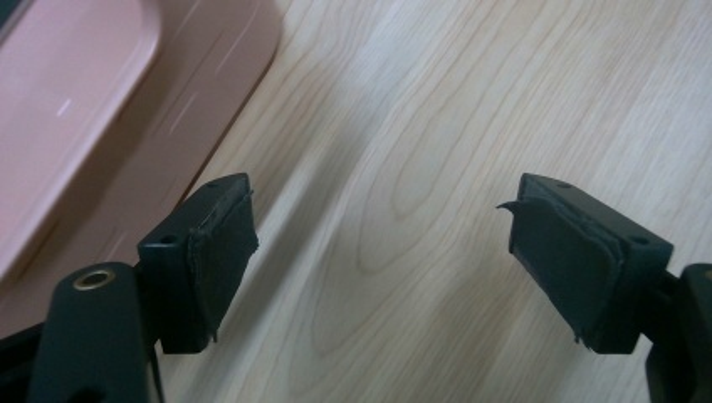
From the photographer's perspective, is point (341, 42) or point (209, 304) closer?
point (209, 304)

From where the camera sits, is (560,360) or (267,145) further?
(267,145)

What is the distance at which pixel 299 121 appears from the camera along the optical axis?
139 millimetres

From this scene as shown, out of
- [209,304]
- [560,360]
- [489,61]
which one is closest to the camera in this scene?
[209,304]

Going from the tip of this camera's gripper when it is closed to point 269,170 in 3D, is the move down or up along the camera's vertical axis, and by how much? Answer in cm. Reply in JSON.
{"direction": "up", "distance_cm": 1.9}

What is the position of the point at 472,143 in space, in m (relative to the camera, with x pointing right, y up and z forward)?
(0.040, 0.020, 0.124)

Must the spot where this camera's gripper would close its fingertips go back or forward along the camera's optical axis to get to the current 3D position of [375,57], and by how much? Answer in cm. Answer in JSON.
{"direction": "forward", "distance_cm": 2.5}

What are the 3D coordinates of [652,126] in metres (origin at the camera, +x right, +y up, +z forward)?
(0.094, 0.024, 0.114)

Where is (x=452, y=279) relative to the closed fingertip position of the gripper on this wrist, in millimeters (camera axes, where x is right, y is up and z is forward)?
(21, -17, 3)

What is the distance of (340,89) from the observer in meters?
0.14

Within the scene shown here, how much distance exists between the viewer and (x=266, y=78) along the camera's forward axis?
0.479ft

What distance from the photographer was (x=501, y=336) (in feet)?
0.36

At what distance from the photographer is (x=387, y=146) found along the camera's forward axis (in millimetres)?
130

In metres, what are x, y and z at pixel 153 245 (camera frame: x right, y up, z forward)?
(-0.038, -0.008, 0.068)

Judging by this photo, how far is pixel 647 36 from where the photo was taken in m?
0.12

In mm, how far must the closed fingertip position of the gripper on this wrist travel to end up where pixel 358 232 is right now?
15

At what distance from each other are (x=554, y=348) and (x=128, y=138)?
139 millimetres

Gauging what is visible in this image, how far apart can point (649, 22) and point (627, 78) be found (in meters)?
0.02

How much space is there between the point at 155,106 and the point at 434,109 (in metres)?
0.09

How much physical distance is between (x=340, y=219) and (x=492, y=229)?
2.00 inches

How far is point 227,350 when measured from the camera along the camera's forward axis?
126mm

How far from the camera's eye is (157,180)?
0.12 metres

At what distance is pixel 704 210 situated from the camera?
0.351 feet

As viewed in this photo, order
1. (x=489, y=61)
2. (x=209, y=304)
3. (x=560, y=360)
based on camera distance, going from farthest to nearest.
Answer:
(x=489, y=61)
(x=560, y=360)
(x=209, y=304)

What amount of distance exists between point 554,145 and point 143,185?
13.5 centimetres

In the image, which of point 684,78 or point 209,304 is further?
point 684,78

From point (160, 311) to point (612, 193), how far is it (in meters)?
0.13
